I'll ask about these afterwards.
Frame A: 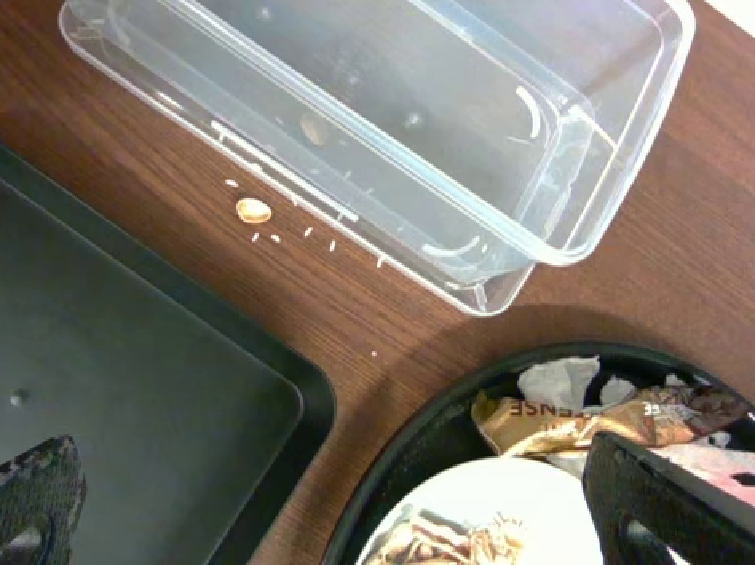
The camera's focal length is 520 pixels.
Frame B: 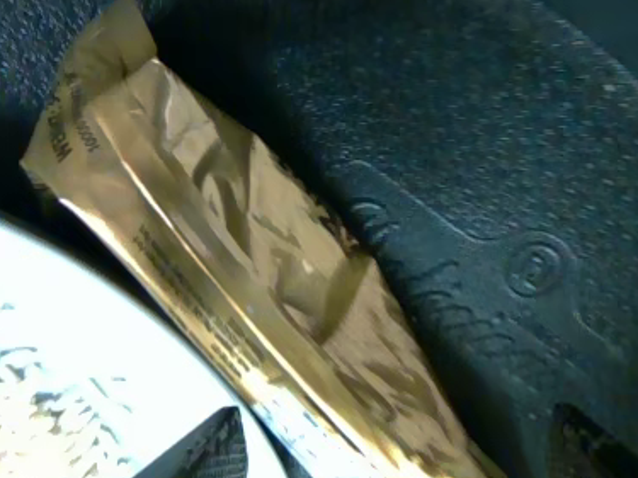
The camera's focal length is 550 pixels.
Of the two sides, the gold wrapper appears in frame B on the left.
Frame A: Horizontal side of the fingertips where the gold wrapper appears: right
